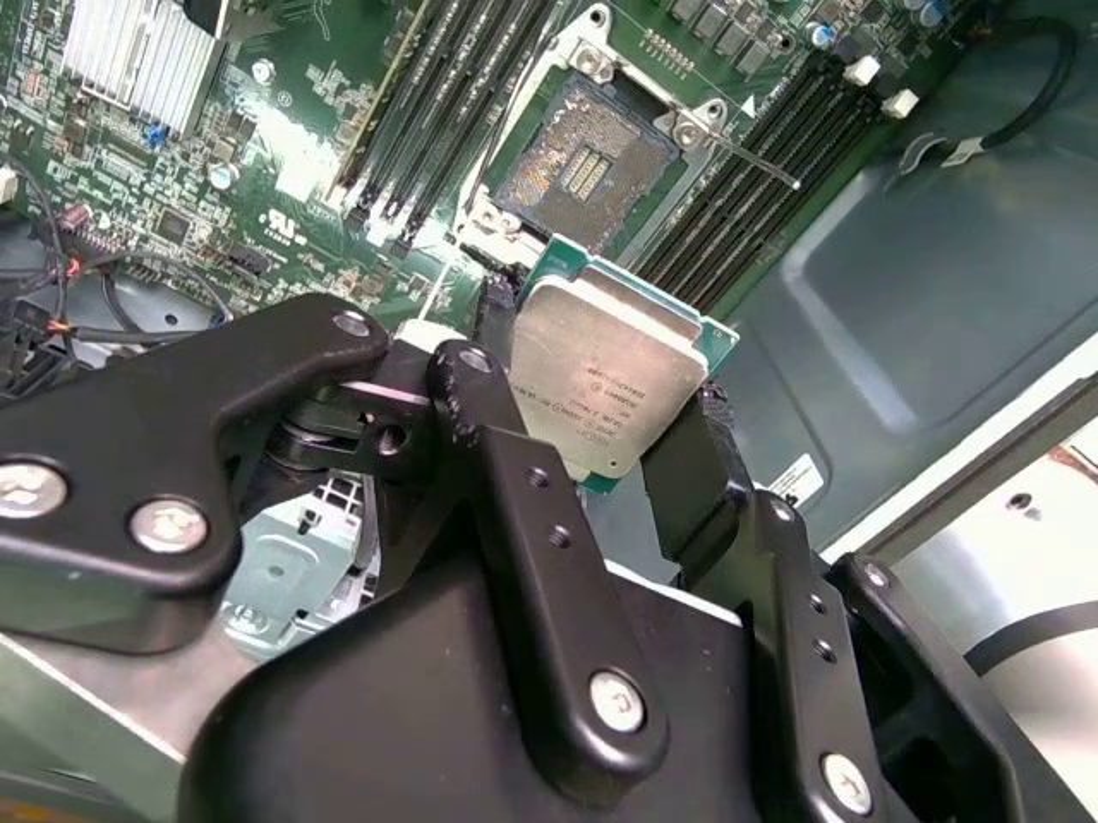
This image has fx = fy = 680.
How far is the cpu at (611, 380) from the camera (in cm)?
15.1
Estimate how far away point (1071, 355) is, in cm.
15.0
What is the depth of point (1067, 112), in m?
0.198
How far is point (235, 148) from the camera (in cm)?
26.5
